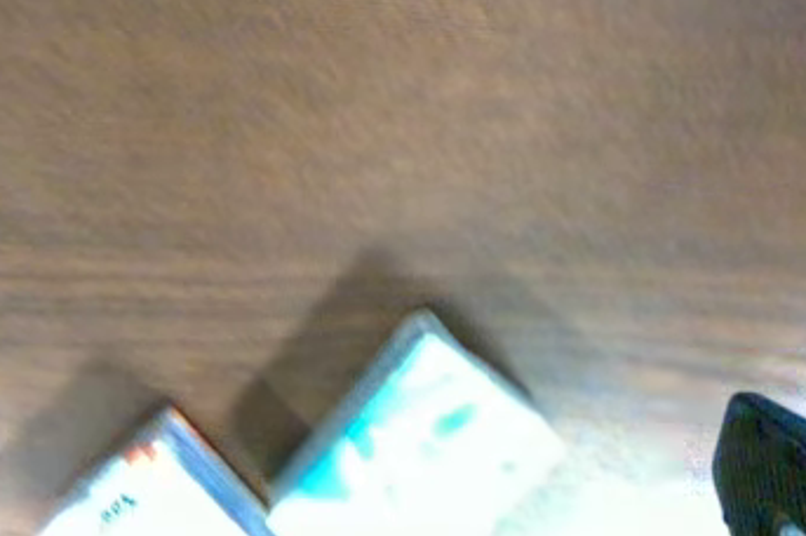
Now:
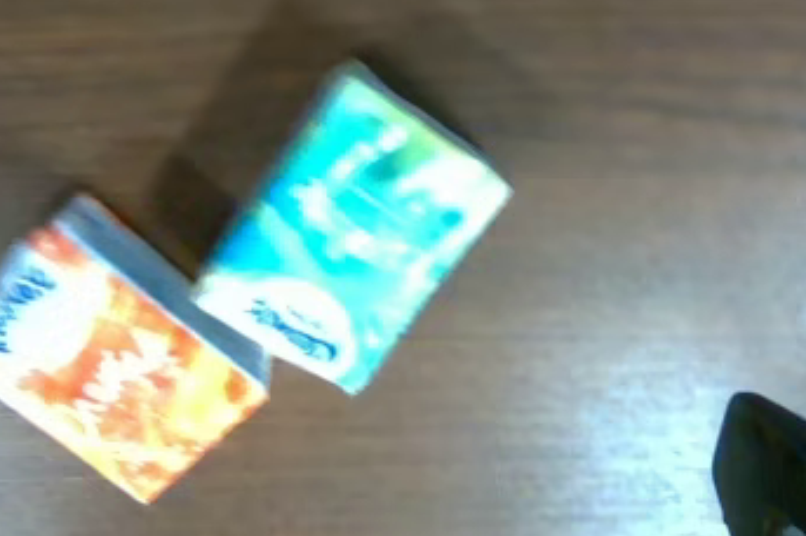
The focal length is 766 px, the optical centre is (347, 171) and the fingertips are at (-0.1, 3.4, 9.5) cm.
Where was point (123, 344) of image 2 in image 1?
out of view
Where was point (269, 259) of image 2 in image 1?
[341, 491]
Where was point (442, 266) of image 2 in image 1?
[500, 510]
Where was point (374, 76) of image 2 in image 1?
[442, 323]
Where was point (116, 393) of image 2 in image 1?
out of view
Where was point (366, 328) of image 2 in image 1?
out of view
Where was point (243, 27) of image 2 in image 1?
[331, 272]
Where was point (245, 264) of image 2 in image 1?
[318, 493]
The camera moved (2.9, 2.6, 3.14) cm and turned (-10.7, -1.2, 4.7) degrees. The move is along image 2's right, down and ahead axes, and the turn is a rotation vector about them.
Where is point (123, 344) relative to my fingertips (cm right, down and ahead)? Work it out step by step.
Same point in image 1: out of view, so can't triangulate
Estimated depth ≈ 20.1 cm
Right of the camera = (x − centre x) × depth ÷ focal length = (123 − 347) × 20.1 ÷ 766 = -5.9 cm
Down from the camera = (y − centre y) × depth ÷ focal length = (344 − 171) × 20.1 ÷ 766 = 4.5 cm
From the fingertips = (right, down, depth) − fingertips = (-5.9, 4.5, 20.1) − (-0.1, 3.4, 9.5) = (-5.8, 1.1, 10.6) cm
Between the fingers? no
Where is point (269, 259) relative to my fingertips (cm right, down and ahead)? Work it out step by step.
Same point in image 1: (341, 491)
Lens distortion: small
Without the rotation = (341, 491) rotated by (10.7, 1.2, -4.7) degrees = (376, 332)
Disparity in x = 376 − 269 = 107 px
Pixels from centre = 376 − 347 = 29 px
Depth = (focal length × move right − pixels from centre × move ahead) ÷ disparity = (766 × 2.9 − 29 × 3.14) ÷ 107 = (2221.4 − 91.06) ÷ 107 = 2130.34 ÷ 107 = 19.9 cm
Right of the camera = (x − centre x) × depth ÷ focal length = (269 − 347) × 19.9 ÷ 766 = -2.0 cm
Down from the camera = (y − centre y) × depth ÷ focal length = (259 − 171) × 19.9 ÷ 766 = 2.3 cm
From the fingertips = (right, down, depth) − fingertips = (-2.0, 2.3, 19.9) − (-0.1, 3.4, 9.5) = (-1.9, -1.1, 10.4) cm
Between the fingers? no
